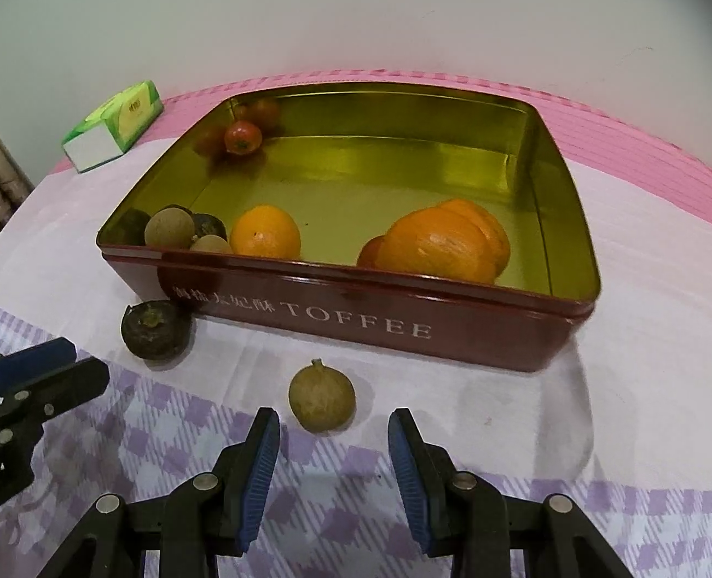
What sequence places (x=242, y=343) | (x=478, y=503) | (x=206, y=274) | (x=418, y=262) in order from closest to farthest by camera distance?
(x=478, y=503) → (x=418, y=262) → (x=206, y=274) → (x=242, y=343)

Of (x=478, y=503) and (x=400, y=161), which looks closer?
(x=478, y=503)

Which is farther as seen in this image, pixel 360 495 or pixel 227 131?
pixel 227 131

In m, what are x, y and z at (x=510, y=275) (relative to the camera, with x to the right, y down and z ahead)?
(0.080, -0.009, 0.162)

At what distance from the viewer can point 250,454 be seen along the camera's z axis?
8.2 centimetres

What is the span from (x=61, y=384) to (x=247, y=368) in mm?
86

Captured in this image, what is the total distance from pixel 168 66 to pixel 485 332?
1.861 feet

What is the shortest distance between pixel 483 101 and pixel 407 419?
21.0 cm

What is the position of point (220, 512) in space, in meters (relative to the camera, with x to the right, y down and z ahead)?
(-0.032, 0.053, 0.062)

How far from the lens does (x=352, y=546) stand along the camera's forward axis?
9.6cm

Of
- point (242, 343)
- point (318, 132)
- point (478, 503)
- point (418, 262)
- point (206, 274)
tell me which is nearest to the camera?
point (478, 503)

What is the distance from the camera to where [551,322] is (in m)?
0.100

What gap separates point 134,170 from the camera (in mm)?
286

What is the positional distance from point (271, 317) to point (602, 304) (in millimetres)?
171

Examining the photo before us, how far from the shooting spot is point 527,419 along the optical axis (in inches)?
4.68

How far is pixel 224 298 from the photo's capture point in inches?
5.53

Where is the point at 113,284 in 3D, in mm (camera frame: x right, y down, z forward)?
(-165, -8, 187)

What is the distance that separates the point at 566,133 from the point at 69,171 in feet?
2.119

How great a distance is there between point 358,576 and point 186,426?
3.86 inches

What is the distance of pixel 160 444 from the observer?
0.123 metres

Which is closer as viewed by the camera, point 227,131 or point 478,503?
point 478,503

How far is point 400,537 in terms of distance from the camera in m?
0.097

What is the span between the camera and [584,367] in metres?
0.124
